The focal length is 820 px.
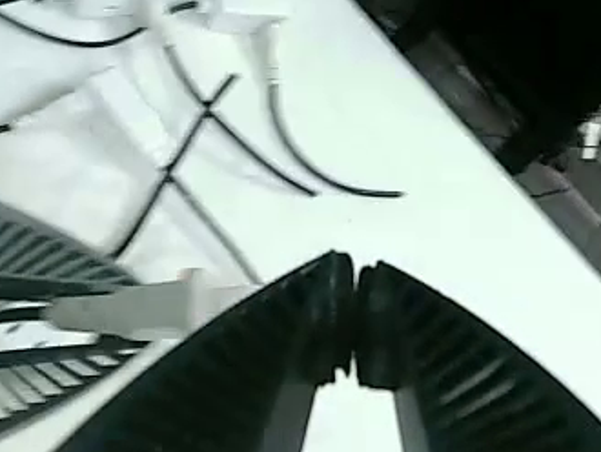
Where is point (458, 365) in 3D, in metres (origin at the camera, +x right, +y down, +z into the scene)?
(0.020, 0.018, 0.107)

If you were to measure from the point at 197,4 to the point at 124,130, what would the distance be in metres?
0.116

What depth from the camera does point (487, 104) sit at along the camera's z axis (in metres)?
1.826

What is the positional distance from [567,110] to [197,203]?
4.103 feet

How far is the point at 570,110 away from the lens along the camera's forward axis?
1.543 m

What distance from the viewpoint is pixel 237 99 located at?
502mm

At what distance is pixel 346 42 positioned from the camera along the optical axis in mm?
571

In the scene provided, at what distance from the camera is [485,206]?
55.5cm

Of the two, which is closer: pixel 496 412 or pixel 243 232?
pixel 496 412

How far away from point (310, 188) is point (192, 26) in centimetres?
12.6

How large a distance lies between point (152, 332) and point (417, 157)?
36.9cm

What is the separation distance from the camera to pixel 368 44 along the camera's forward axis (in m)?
0.580

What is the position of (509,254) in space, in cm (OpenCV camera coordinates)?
(13.9, 1.9, 54.5)

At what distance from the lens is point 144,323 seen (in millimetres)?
202

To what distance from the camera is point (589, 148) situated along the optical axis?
1.986 metres

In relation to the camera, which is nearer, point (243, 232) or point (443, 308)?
point (443, 308)

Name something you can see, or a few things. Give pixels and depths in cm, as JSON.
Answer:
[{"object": "held plug", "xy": [155, 308], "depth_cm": 20.3}]

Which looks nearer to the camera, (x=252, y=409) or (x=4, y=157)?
(x=252, y=409)
